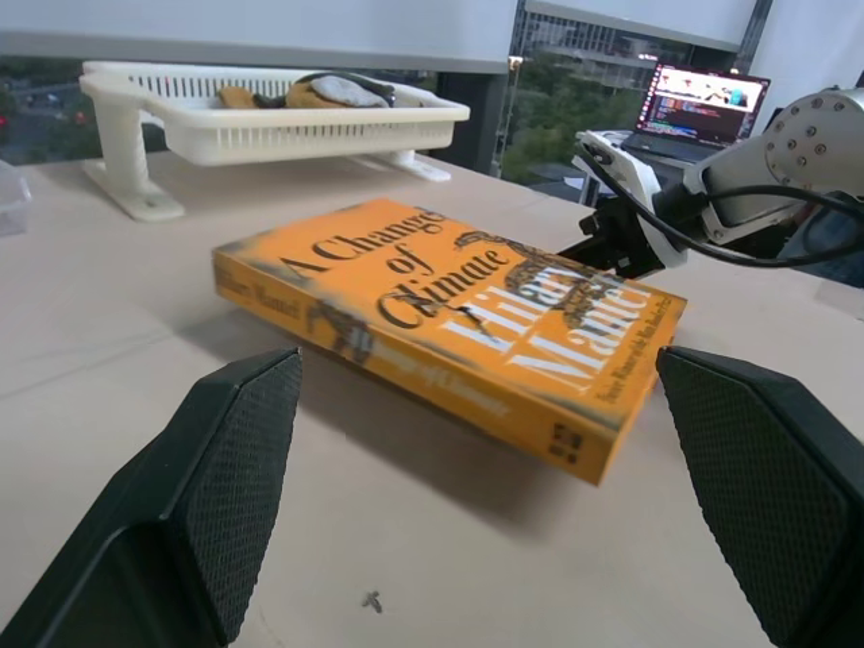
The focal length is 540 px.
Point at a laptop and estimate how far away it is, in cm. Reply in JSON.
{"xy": [702, 101], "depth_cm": 135.6}
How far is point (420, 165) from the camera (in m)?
0.777
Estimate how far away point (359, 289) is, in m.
0.284
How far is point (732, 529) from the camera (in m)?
0.078
